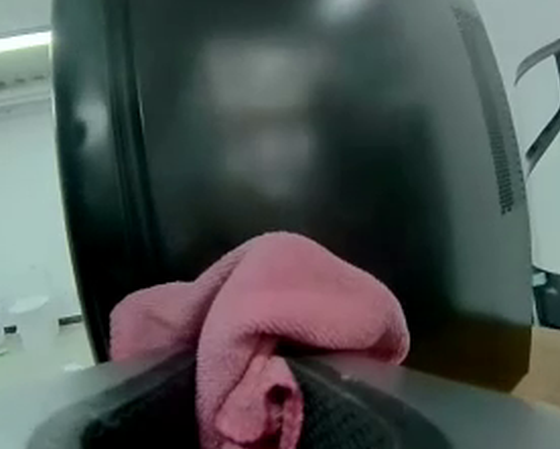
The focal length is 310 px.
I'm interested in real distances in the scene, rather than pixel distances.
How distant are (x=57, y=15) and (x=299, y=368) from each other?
0.191 metres

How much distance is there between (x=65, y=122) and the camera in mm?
117

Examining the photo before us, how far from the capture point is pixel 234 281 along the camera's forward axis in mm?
99

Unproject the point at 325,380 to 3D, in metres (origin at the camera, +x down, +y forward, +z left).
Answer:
(0.044, 0.084, -0.014)

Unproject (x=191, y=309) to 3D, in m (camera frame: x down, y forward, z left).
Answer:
(0.030, 0.103, 0.030)

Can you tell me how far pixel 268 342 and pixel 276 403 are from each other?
0.020 metres

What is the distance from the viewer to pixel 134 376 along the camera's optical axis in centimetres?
7.3

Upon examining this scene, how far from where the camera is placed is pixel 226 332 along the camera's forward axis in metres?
0.092

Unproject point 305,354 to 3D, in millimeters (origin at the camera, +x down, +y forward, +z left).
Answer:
(44, 101, -9)

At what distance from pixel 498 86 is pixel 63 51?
36.9 centimetres

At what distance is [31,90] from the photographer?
2.370 meters

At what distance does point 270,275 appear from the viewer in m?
0.099

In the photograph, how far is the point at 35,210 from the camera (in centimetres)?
274.5

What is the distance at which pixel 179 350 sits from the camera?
9.7cm

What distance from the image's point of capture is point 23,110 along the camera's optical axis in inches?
102.68

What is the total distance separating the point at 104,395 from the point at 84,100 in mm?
126
